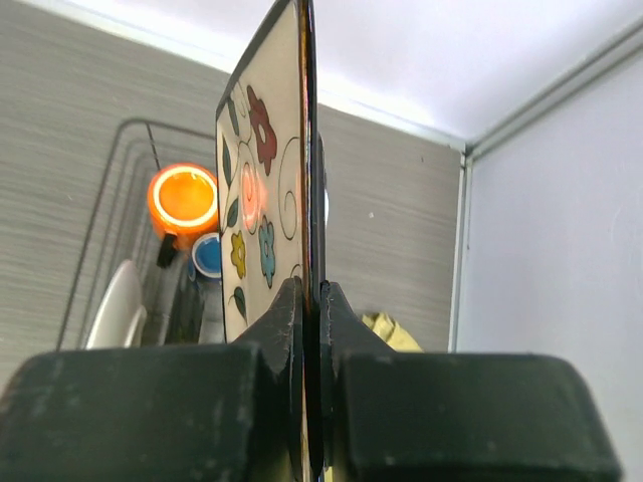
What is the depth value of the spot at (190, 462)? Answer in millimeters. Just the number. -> 29
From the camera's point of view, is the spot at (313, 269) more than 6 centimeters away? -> Yes.
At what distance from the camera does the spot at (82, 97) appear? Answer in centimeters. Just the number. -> 54.5
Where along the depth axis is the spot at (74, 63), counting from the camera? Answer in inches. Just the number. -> 21.8
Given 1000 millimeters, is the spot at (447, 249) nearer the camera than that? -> Yes.
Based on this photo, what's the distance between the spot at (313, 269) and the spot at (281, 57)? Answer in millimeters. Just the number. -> 77
